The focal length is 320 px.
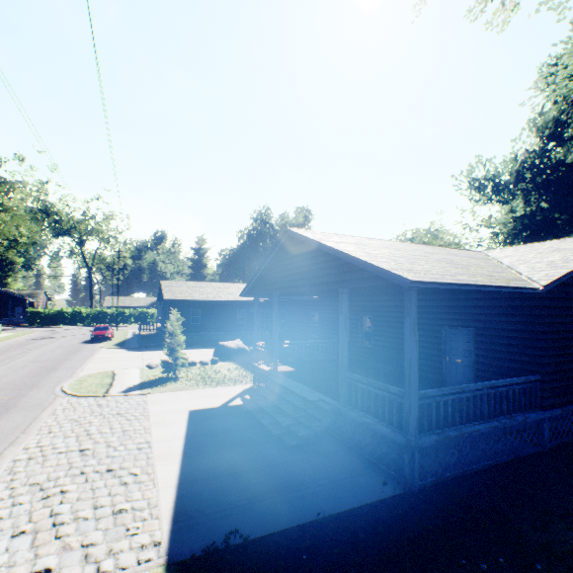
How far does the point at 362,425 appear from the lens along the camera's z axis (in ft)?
27.4

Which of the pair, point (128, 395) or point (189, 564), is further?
point (128, 395)

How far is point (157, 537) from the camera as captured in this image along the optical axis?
5.19 m

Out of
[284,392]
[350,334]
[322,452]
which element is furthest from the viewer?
[350,334]

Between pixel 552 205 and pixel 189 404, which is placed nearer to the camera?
pixel 189 404

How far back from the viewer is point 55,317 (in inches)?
2127

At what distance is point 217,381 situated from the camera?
51.6ft

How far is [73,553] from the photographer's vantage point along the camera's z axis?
4.75m

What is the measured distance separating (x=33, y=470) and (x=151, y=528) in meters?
3.91

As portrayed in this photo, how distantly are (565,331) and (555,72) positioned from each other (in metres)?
26.2

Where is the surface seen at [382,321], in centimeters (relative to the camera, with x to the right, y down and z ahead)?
(447, 168, 1477)

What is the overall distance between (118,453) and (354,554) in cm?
632

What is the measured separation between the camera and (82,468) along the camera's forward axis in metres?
7.24

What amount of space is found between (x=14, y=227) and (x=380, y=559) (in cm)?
4606

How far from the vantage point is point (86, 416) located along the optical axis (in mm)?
10666

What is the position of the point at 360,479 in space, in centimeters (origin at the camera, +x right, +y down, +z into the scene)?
(168, 446, 716)

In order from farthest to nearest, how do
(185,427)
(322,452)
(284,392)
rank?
(284,392)
(185,427)
(322,452)

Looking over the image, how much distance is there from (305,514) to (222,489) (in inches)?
74.5

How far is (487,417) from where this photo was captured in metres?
8.57

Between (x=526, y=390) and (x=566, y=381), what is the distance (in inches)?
71.9

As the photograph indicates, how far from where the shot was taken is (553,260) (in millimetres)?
10217

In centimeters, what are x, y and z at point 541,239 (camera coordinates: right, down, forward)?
(2380, -429, 3015)

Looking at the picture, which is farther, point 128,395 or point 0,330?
point 0,330
